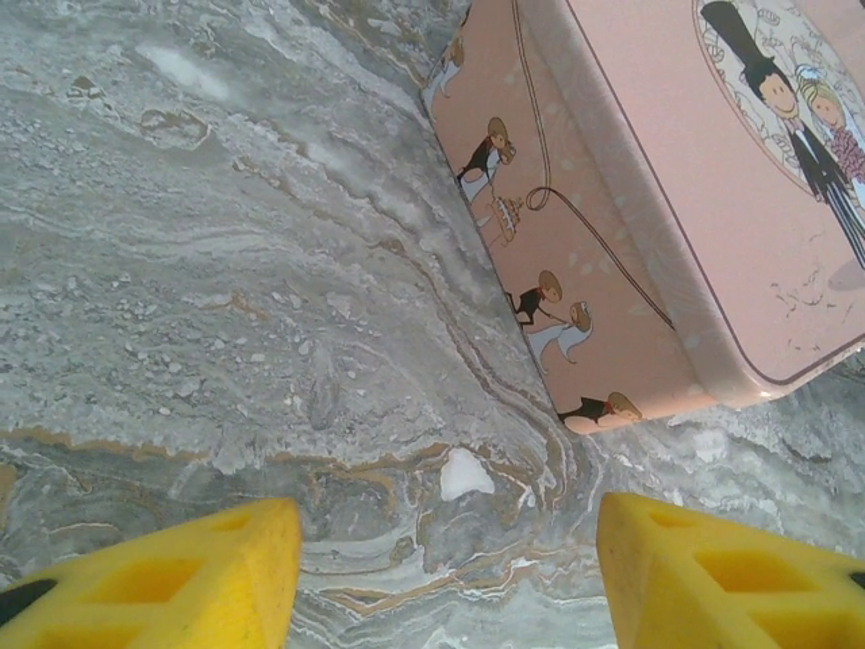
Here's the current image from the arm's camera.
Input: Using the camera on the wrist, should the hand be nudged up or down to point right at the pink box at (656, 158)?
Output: Up
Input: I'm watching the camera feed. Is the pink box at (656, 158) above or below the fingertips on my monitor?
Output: Above
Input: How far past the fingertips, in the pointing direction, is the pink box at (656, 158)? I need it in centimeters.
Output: 9.4 cm
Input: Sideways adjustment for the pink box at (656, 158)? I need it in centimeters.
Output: Right: 6.2 cm
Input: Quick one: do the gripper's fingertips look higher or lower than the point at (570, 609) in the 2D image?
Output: Higher
